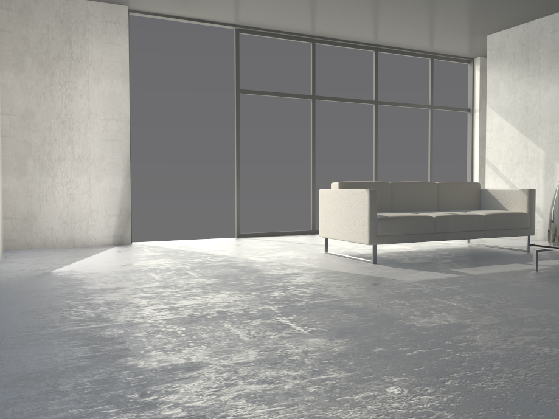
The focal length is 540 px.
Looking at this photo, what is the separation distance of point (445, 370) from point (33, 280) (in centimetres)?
280

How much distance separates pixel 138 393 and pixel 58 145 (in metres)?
4.38

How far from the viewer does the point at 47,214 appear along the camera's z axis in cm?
541

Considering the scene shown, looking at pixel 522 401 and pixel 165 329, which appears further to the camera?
pixel 165 329

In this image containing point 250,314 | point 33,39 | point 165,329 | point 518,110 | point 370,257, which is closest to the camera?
point 165,329

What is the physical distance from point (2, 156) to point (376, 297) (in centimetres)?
402

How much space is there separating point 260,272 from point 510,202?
2752 millimetres

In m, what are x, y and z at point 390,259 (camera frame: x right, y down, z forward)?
(0.94, 0.42, 4.52)

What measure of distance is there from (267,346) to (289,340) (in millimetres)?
113

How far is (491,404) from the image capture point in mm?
1501

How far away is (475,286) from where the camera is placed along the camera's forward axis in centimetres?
329

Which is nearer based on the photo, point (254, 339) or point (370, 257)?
point (254, 339)

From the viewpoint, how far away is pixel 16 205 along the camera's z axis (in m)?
5.29

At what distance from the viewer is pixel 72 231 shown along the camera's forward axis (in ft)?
18.1

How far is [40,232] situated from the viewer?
5392 mm

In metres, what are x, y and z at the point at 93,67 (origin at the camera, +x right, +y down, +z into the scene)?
(-1.89, -1.45, 5.55)

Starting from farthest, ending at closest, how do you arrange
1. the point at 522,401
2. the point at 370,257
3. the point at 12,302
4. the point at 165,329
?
the point at 370,257 > the point at 12,302 > the point at 165,329 > the point at 522,401

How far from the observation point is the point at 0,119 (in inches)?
205

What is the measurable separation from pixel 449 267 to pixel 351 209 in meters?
0.91

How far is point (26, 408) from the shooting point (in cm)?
151

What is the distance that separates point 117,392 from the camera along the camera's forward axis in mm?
1620

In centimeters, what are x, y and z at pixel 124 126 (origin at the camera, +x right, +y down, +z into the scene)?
(-162, -87, 569)

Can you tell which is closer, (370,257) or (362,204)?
(362,204)
